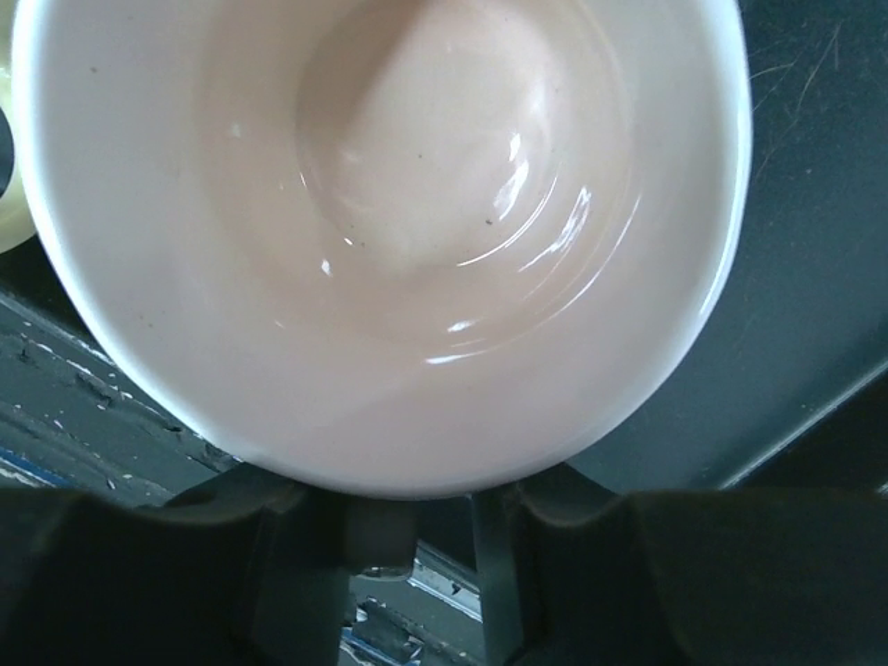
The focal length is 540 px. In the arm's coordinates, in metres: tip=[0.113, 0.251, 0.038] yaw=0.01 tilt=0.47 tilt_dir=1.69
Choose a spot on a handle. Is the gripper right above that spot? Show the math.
Handle: at (20, 222)
Where the gripper would land: (416, 400)
Gap right in the picture ≈ -0.089 m
Gap up in the picture ≈ 0.051 m
Picture right, in the arm's axes = (cos(yaw), sin(yaw)) = (cos(0.01), sin(0.01)) = (1.000, 0.010)
Picture up, in the arm's axes = (-sin(yaw), cos(yaw)) = (-0.010, 1.000)
Move = gap right × picture right + gap up × picture up = -0.089 × (1.000, 0.010) + 0.051 × (-0.010, 1.000) = (-0.090, 0.050) m
Target = tip + move = (0.113, 0.251) + (-0.090, 0.050) = (0.023, 0.301) m
Length of the move = √((-0.090)² + 0.050²) = 0.103 m
Lined up (within 0.02 m)? 0.103 ≥ 0.02, so no
